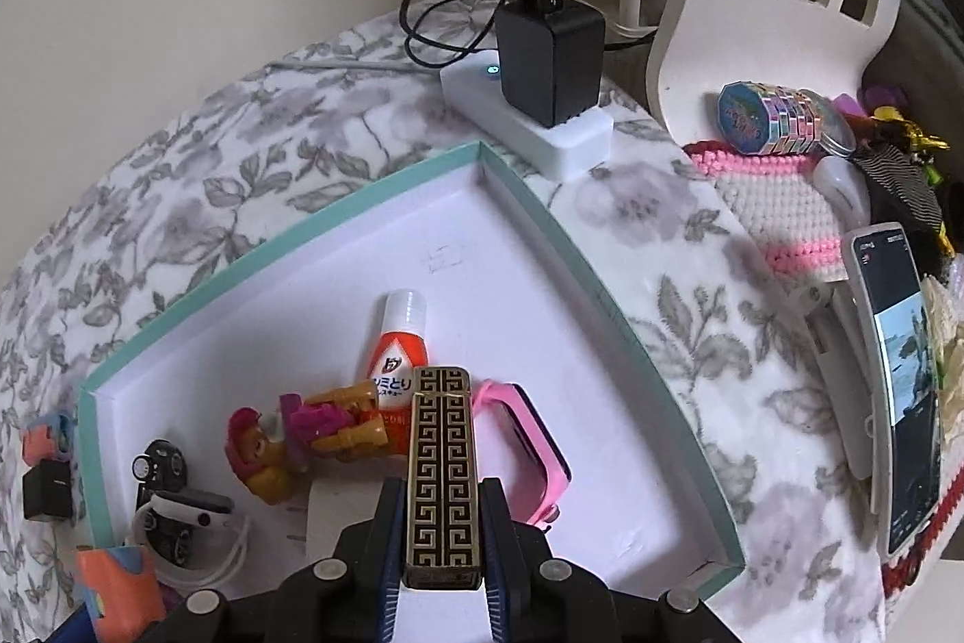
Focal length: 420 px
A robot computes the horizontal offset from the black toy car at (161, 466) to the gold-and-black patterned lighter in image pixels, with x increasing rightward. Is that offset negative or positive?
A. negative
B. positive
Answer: B
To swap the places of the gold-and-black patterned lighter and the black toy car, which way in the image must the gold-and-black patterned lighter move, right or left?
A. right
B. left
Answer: B
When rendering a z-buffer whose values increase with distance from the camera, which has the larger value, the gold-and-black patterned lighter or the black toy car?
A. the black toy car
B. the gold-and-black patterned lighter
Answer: A
